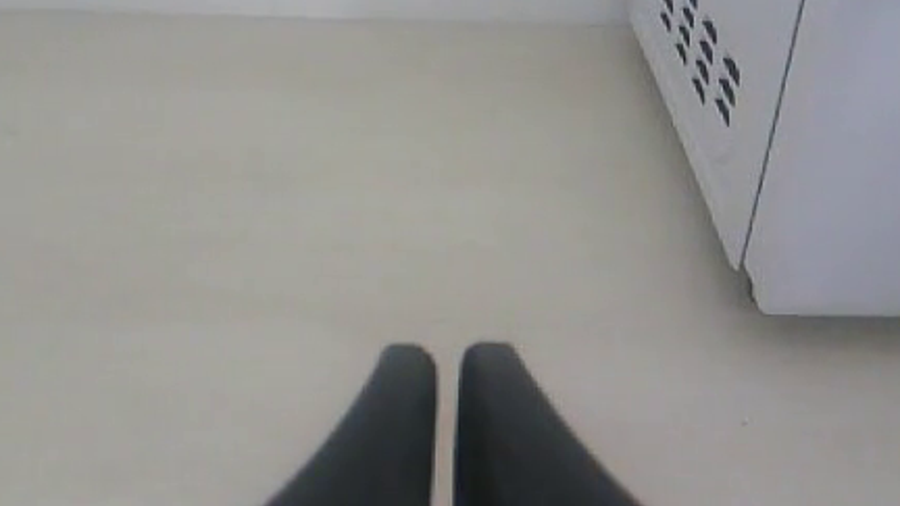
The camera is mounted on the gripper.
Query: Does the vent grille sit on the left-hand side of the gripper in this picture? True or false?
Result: false
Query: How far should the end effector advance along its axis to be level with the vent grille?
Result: about 380 mm
